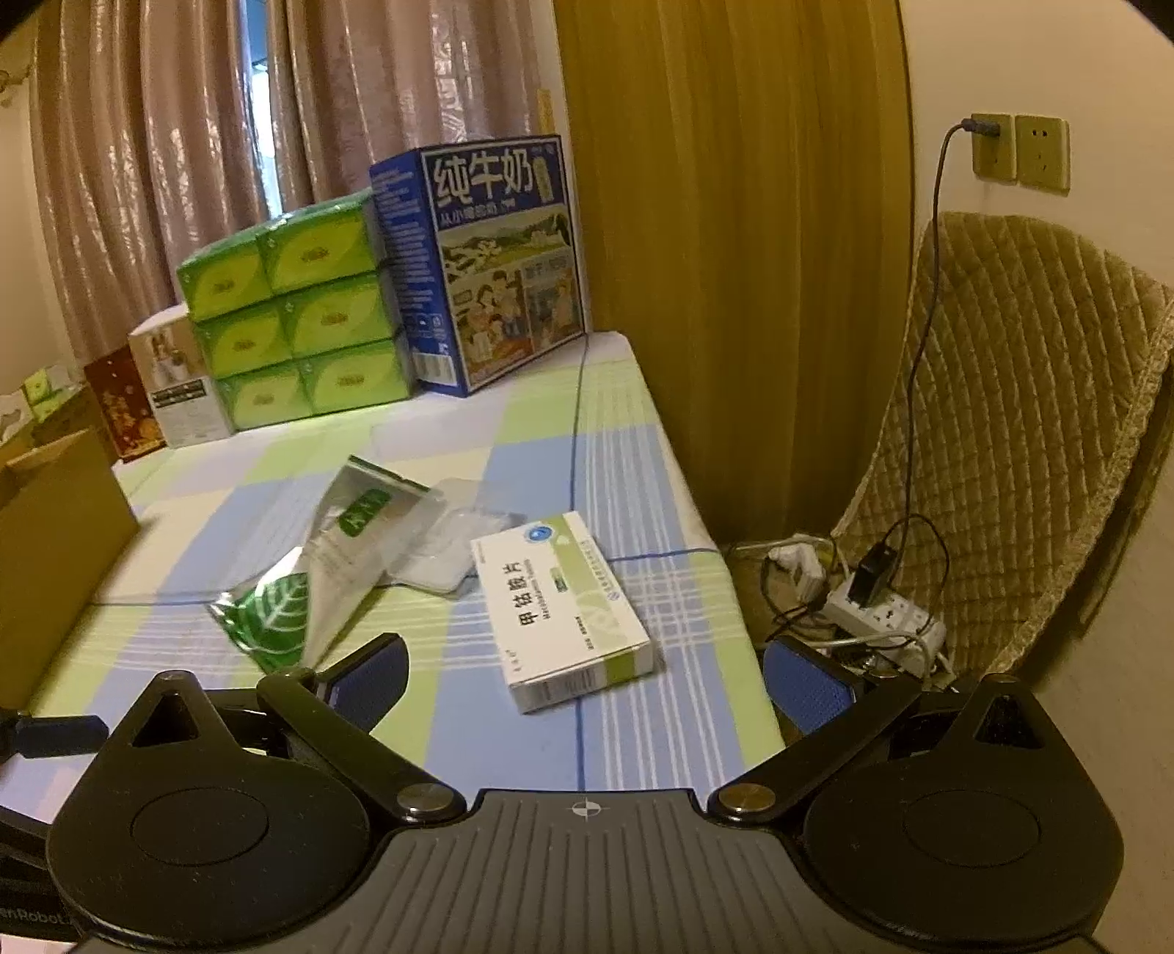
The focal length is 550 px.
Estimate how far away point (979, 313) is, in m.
0.481
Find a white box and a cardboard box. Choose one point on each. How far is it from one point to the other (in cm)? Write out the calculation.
White box: at (569, 634), depth: about 26.3 cm
Cardboard box: at (169, 359), depth: about 53.8 cm
Difference across the image: about 58.0 cm
Depth difference = 53.8 - 26.3 = 27.5 cm
Straight-line distance = sqrt(difference across the image^2 + depth difference^2) = sqrt(58.0^2 + 27.5^2) = 64.2 cm
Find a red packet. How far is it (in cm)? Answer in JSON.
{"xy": [128, 409], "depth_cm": 56.7}
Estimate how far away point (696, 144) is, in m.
0.570
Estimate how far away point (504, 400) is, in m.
0.564
